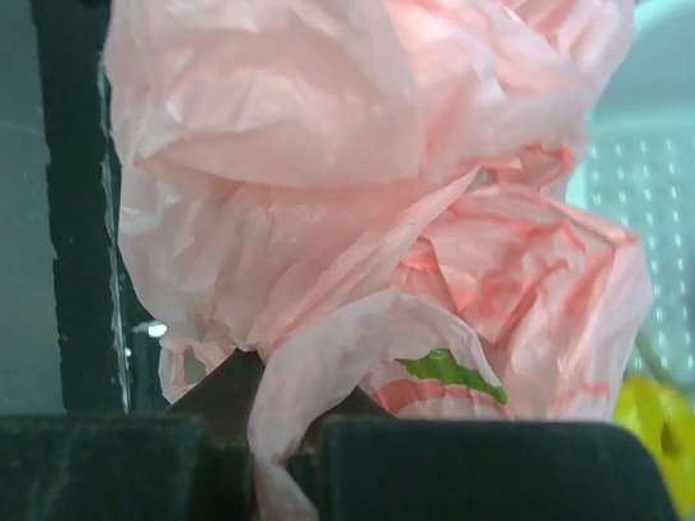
Identify the one closer to the camera: the point at (123, 519) or the point at (57, 278). Format: JSON

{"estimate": "point at (123, 519)"}

Not the pixel distance, the real one: how far is the point at (583, 189) from the point at (64, 118) (inches)? Format: JSON

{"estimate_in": 16.5}

how far away is the point at (4, 29) from the point at (8, 422)
Answer in inches. Format: JSON

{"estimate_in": 21.2}

Depth estimate for the point at (64, 118), please. Answer in inches. Format: JSON

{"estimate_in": 17.3}

Depth-wise, the point at (70, 300) or the point at (8, 422): which comes first? Format: JSON

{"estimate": "point at (8, 422)"}

